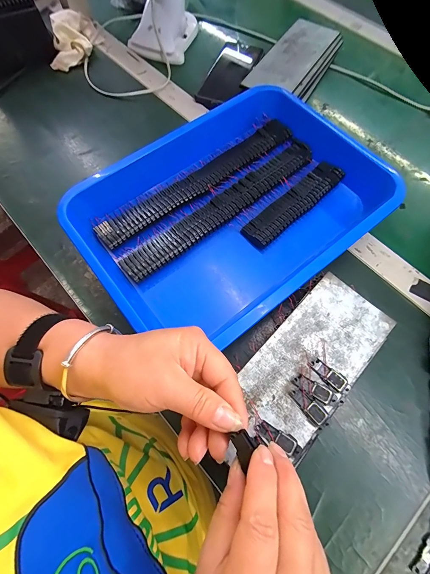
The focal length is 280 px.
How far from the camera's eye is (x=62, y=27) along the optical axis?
0.51 meters

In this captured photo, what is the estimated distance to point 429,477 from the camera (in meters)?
0.27

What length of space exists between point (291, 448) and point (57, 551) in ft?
0.56

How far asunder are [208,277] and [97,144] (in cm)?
28.5

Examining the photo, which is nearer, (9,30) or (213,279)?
(213,279)

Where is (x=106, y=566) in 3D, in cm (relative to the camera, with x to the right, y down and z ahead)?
(-7.1, 18.3, 18.6)

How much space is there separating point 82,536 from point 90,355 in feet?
0.37

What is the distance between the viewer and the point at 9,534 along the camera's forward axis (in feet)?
0.52

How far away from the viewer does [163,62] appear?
501mm

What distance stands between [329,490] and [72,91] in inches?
26.16

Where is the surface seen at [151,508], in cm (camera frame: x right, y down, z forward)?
(-6.0, 21.0, 27.0)

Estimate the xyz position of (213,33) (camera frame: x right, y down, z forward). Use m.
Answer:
(-0.004, -0.476, 0.535)

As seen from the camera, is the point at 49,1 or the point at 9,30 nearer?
the point at 9,30

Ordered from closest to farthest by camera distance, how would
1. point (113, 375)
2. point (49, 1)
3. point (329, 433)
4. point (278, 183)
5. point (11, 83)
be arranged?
1. point (113, 375)
2. point (329, 433)
3. point (278, 183)
4. point (11, 83)
5. point (49, 1)

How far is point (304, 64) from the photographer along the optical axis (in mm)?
465

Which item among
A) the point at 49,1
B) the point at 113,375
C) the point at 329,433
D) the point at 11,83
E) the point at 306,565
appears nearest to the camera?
the point at 306,565

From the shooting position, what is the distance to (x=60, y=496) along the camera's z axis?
18.4 cm

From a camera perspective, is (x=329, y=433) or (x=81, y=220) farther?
(x=81, y=220)

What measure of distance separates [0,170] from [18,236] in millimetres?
1104

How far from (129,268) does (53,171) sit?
205mm

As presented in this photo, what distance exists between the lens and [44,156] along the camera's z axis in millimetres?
429

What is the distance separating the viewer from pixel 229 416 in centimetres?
18.5

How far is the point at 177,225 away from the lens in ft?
1.17
